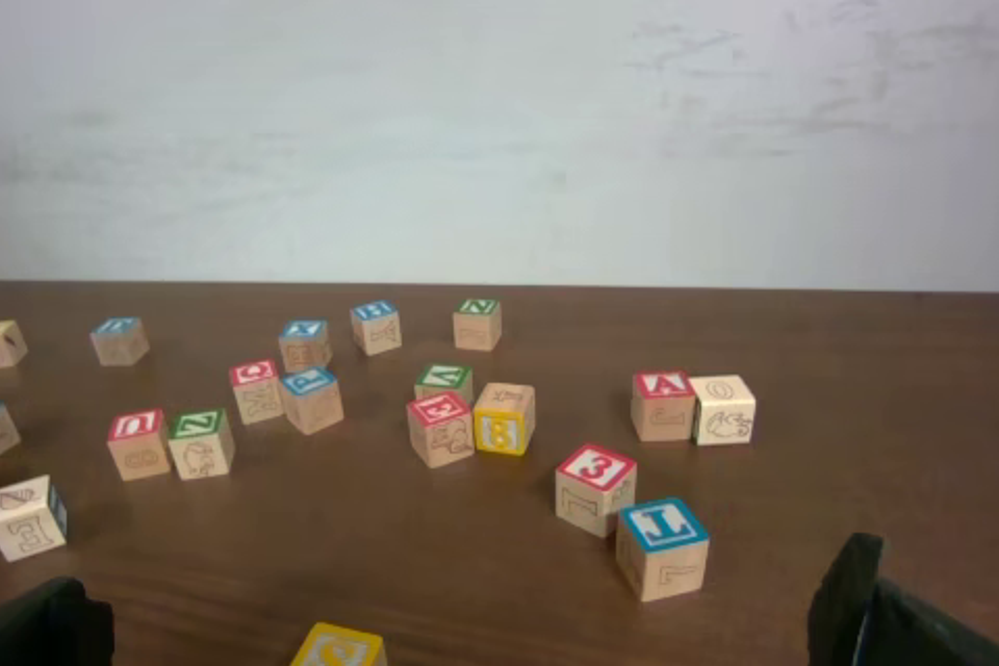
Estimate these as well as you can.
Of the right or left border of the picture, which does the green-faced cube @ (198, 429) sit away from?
Right

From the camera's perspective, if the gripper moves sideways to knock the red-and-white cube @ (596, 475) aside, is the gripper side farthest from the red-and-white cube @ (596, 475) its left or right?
Left

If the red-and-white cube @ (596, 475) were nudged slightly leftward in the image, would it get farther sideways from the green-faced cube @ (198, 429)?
No

